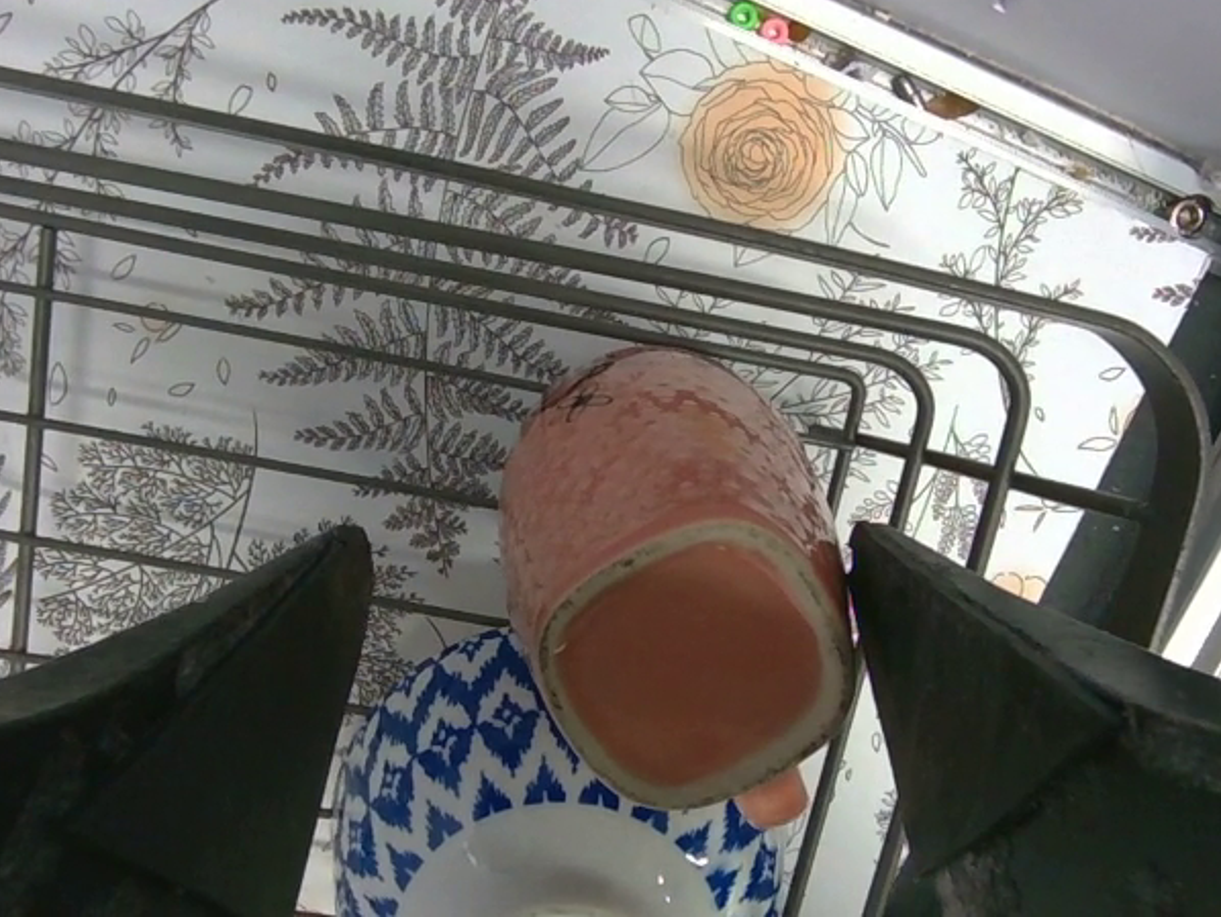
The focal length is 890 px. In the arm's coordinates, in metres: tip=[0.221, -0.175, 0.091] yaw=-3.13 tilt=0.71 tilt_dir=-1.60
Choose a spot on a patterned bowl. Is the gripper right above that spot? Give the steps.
Patterned bowl: at (486, 830)
Where the gripper would land: (608, 545)
Gap right in the picture ≈ -0.025 m
Gap up in the picture ≈ -0.065 m
Picture right, in the arm's axes = (cos(yaw), sin(yaw)) = (cos(-3.13), sin(-3.13)) = (-1.000, -0.012)
Picture up, in the arm's axes = (-sin(yaw), cos(yaw)) = (0.012, -1.000)
Move = gap right · picture right + gap up · picture up = -0.025 · (-1.000, -0.012) + (-0.065) · (0.012, -1.000) = (0.024, 0.065) m
Target = tip + move = (0.221, -0.175) + (0.024, 0.065) = (0.245, -0.110) m
Distance to move = √(0.024² + 0.065²) = 0.069 m
Lined up (within 0.02 m)? 0.069 ≥ 0.02, so no
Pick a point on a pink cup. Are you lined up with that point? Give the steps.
Pink cup: at (672, 568)
Where the gripper would land: (608, 545)
Gap right in the picture ≈ 0.009 m
Gap up in the picture ≈ 0.005 m, after correcting for the viewing angle (in raw pixels, the point is below the landing spot)
Picture right, in the arm's axes = (cos(yaw), sin(yaw)) = (cos(-3.13), sin(-3.13)) = (-1.000, -0.012)
Picture up, in the arm's axes = (-sin(yaw), cos(yaw)) = (0.012, -1.000)
Move = gap right · picture right + gap up · picture up = 0.009 · (-1.000, -0.012) + 0.005 · (0.012, -1.000) = (-0.009, -0.005) m
Target = tip + move = (0.221, -0.175) + (-0.009, -0.005) = (0.212, -0.180) m
Distance to move = √((-0.009)² + (-0.005)²) = 0.010 m
Lined up (within 0.02 m)? 0.010 < 0.02, so yes
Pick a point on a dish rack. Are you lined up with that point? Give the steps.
Dish rack: at (180, 221)
Where the gripper would land: (608, 545)
Gap right in the picture ≈ -0.105 m
Gap up in the picture ≈ 0.061 m
Picture right, in the arm's axes = (cos(yaw), sin(yaw)) = (cos(-3.13), sin(-3.13)) = (-1.000, -0.012)
Picture up, in the arm's axes = (-sin(yaw), cos(yaw)) = (0.012, -1.000)
Move = gap right · picture right + gap up · picture up = -0.105 · (-1.000, -0.012) + 0.061 · (0.012, -1.000) = (0.106, -0.060) m
Target = tip + move = (0.221, -0.175) + (0.106, -0.060) = (0.327, -0.235) m
Distance to move = √(0.106² + (-0.060)²) = 0.122 m
Lined up (within 0.02 m)? 0.122 ≥ 0.02, so no
